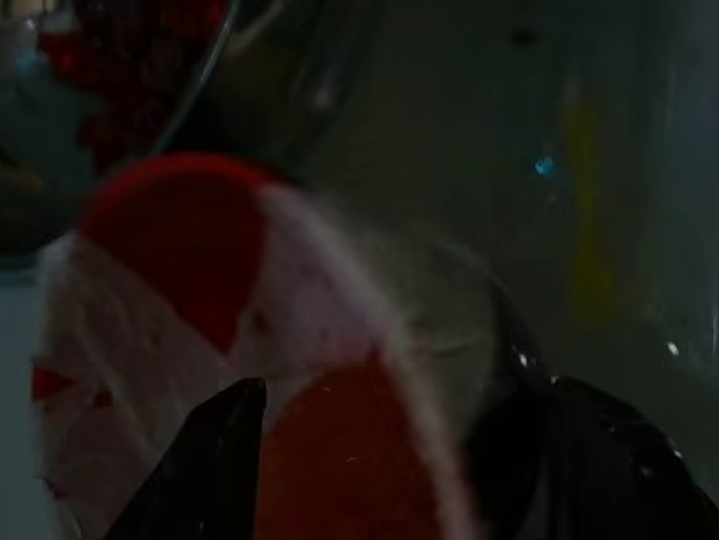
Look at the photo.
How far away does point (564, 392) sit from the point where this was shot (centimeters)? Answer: 9.8 centimeters
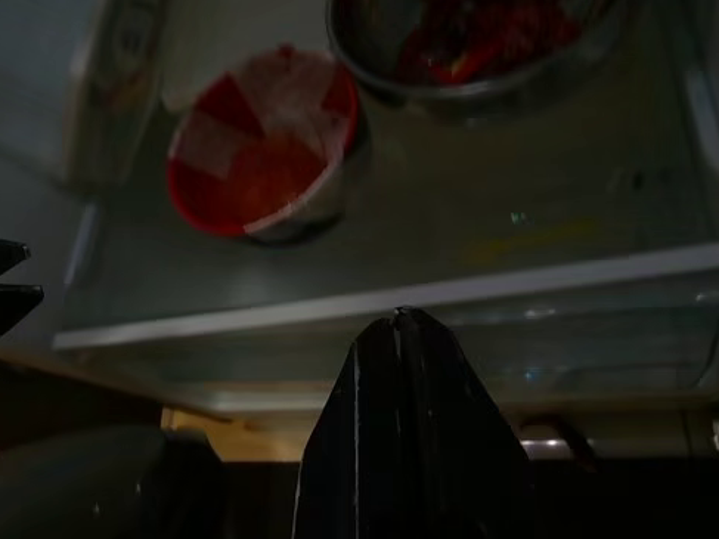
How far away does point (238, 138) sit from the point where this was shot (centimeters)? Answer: 44.8 centimeters
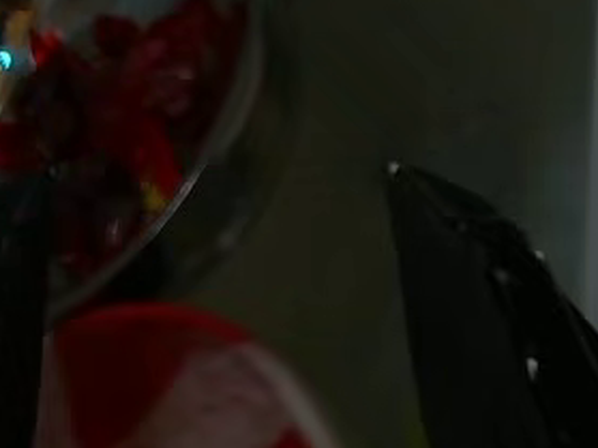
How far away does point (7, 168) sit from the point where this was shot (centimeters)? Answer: 33.9 centimeters
